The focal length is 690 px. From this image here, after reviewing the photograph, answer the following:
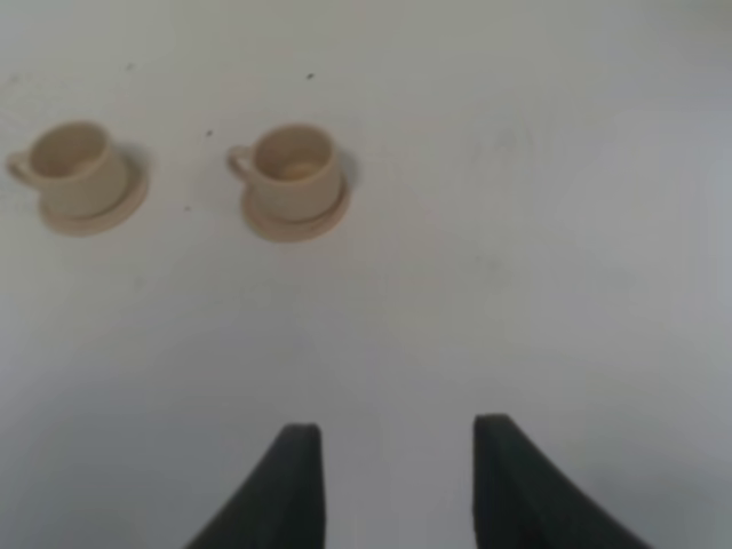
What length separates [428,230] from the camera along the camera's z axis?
0.46 metres

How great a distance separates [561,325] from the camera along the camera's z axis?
1.359ft

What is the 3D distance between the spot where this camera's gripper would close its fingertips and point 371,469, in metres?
0.26

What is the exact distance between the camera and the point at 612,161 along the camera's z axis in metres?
0.49

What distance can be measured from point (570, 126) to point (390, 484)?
0.29 m

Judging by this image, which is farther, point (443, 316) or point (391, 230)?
point (391, 230)

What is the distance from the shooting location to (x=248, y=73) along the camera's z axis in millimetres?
564

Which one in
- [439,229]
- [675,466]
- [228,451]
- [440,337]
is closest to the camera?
[675,466]

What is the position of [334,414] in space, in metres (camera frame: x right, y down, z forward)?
(-0.019, 0.078, 0.390)

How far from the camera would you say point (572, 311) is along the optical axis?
0.42 metres

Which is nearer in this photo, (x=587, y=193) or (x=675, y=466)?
(x=675, y=466)

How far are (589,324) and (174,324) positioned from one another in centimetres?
25.1

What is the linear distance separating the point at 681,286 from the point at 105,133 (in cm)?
37.7

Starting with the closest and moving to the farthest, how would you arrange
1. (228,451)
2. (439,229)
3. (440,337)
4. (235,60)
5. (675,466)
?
(675,466)
(228,451)
(440,337)
(439,229)
(235,60)

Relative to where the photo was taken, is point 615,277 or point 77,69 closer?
point 615,277

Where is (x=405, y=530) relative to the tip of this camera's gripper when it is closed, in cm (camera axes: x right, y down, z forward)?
(1.6, 9.8, 23.1)

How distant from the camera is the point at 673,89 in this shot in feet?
1.72

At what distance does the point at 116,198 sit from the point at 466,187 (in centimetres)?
24.0

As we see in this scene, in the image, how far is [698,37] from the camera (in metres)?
0.56

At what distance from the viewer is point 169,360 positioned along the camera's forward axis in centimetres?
41.6

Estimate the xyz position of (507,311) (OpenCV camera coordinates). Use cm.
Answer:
(8.4, 2.2, 42.3)

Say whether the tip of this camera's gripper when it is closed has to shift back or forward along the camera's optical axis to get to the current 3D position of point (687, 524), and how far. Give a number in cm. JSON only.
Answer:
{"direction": "back", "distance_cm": 2.6}

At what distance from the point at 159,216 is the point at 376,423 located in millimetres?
216

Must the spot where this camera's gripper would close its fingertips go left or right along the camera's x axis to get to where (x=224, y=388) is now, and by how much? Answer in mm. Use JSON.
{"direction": "left", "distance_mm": 86}

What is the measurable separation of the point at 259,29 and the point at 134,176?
7.28 inches

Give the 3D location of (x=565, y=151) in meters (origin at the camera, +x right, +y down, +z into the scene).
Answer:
(0.139, -0.087, 0.494)

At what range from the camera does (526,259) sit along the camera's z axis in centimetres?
44.4
